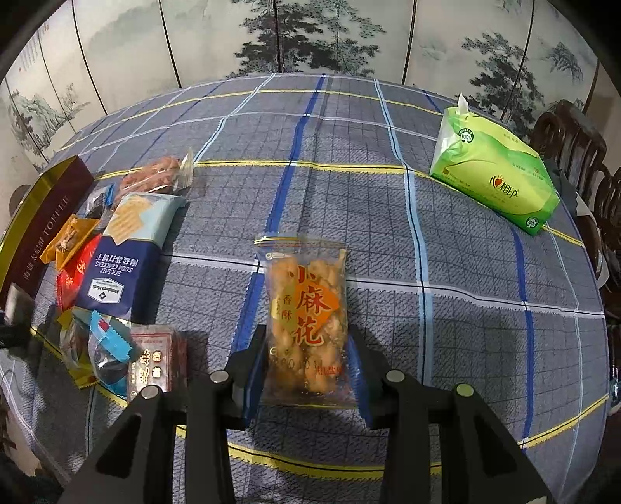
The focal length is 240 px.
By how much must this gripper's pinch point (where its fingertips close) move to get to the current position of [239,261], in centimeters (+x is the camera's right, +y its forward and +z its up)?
(-4.4, 2.1, 4.1)

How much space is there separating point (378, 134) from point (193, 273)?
0.235m

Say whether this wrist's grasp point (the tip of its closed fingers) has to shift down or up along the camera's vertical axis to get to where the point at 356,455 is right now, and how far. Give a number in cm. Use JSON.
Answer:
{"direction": "down", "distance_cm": 5.8}

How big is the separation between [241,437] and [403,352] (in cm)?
9.8

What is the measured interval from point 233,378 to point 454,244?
6.61 inches

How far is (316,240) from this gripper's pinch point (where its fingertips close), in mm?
54

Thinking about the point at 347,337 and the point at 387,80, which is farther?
the point at 387,80

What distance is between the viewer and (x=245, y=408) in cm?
6.3

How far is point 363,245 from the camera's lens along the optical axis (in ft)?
0.501

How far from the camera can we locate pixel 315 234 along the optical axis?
15.9 cm

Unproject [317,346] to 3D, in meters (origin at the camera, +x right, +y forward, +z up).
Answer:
(0.005, 0.101, -0.034)

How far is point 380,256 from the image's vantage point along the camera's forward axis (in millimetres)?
148

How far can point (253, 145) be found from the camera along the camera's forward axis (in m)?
0.218

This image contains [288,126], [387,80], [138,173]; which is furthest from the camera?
[387,80]

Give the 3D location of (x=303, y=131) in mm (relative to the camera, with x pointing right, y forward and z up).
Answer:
(-2, 227, 147)

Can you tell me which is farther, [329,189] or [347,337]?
[329,189]

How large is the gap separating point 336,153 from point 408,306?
0.502 ft

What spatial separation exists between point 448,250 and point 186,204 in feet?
0.691

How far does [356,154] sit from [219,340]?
0.637 ft

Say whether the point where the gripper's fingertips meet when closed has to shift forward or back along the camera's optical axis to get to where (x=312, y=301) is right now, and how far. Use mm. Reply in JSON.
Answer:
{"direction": "back", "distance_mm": 18}

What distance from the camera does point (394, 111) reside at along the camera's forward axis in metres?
0.269

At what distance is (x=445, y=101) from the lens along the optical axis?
0.325 meters

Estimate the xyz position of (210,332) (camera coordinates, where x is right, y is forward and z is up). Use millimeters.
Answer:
(-55, 127, -37)

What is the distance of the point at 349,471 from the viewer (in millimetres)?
87

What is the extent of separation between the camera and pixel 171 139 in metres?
0.245

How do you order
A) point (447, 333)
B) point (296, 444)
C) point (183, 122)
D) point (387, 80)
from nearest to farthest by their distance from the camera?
point (296, 444)
point (447, 333)
point (183, 122)
point (387, 80)

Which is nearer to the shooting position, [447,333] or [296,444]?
[296,444]
